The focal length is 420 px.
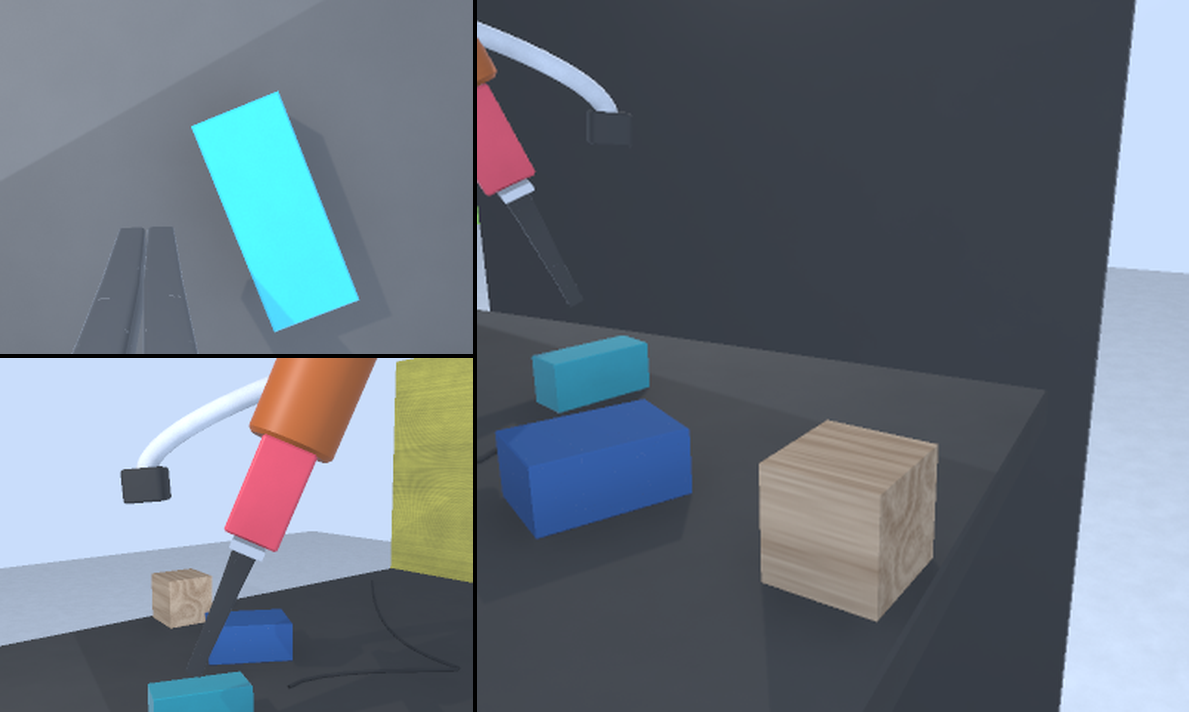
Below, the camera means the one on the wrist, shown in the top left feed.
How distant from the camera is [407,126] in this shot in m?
0.18

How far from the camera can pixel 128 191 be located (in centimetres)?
17.4

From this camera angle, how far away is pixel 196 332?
0.602ft

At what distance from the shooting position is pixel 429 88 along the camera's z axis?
182 mm

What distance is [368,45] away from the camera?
17.8 centimetres

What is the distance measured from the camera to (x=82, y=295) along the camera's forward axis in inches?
6.95

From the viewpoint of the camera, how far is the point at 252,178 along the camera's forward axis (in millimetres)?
142

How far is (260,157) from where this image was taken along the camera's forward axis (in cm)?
14.2
